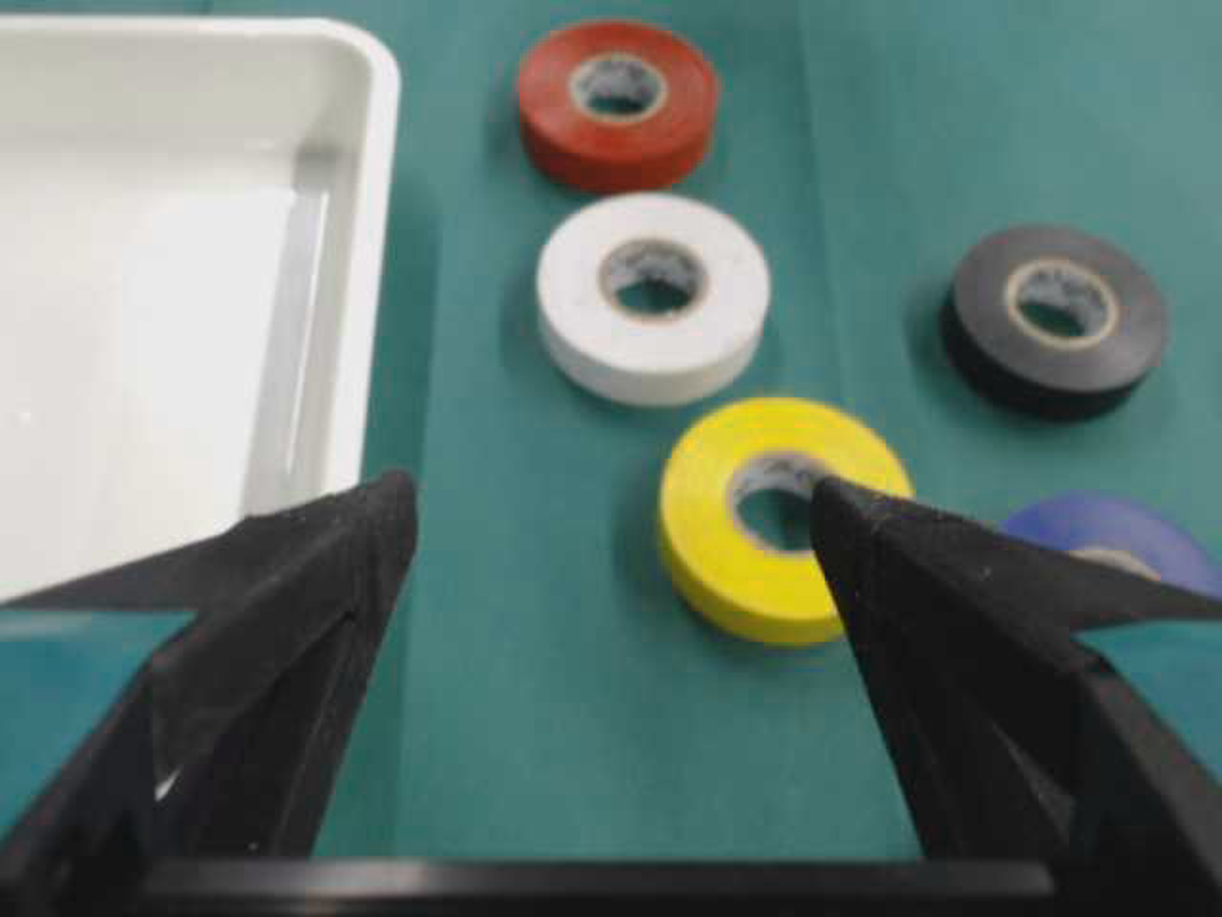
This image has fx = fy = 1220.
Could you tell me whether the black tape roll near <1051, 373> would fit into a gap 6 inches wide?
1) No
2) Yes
2) Yes
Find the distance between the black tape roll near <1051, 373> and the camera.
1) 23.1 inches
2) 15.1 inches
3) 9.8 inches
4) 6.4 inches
2) 15.1 inches
